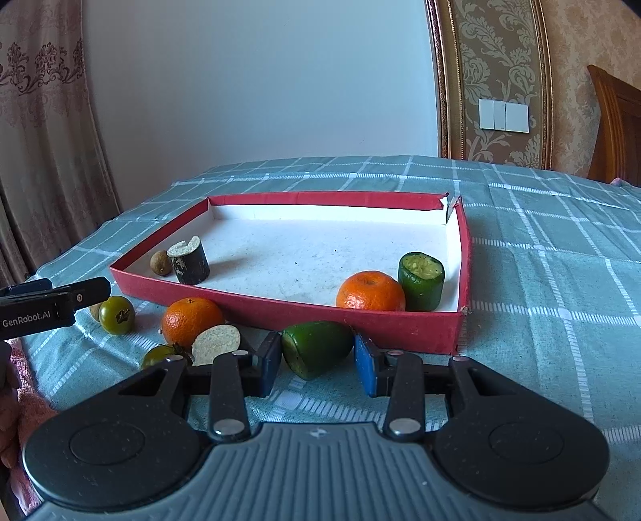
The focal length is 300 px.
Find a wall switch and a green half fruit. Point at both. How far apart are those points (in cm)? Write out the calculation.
Wall switch: pixel (517, 122), depth ≈ 65.7 cm
Green half fruit: pixel (312, 346), depth ≈ 13.1 cm
Difference in the image plane ≈ 74.8 cm
Depth difference = 65.7 - 13.1 = 52.6 cm
Distance = √(difference in the image plane² + depth difference²) = √(74.8² + 52.6²) = 91.4 cm
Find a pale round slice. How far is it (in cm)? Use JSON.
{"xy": [216, 340], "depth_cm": 15.9}
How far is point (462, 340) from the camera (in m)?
0.17
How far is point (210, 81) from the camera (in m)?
0.79
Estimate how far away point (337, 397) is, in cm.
15.2
